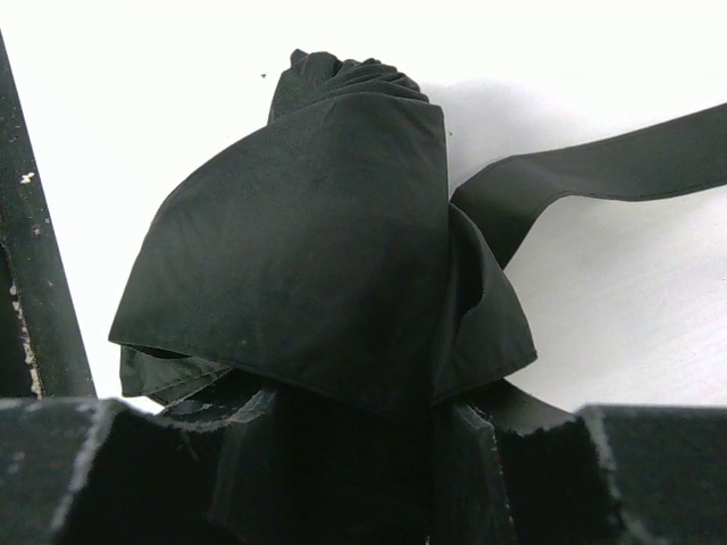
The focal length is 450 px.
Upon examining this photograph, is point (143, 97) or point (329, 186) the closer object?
point (329, 186)

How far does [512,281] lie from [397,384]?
0.323 ft

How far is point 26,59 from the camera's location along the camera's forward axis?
7.99 inches

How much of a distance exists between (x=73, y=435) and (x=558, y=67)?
215 millimetres

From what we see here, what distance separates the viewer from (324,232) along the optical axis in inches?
4.07

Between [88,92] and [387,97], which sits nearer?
[387,97]

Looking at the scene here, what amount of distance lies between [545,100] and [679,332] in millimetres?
110

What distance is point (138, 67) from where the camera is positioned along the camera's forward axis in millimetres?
199

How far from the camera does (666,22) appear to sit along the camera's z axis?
19.0cm

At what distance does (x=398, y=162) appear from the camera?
117 millimetres

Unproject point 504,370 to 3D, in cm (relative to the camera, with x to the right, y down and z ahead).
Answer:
(3.1, 2.2, 9.4)

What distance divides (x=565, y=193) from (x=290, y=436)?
136mm

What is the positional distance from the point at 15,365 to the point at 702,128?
11.89 inches

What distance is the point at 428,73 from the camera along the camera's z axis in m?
0.192

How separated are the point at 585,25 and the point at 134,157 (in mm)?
209

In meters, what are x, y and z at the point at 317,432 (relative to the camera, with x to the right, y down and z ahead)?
(-0.011, 0.037, 0.098)

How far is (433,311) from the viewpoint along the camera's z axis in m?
0.103

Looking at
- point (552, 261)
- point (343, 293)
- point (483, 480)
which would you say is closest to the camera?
point (483, 480)

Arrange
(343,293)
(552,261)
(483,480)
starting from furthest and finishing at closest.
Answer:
(552,261) > (343,293) > (483,480)

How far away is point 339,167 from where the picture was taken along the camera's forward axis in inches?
4.37

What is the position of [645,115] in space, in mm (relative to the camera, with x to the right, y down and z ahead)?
(120, -66, 184)

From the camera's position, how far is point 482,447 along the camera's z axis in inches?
2.44

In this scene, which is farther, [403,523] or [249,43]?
[249,43]
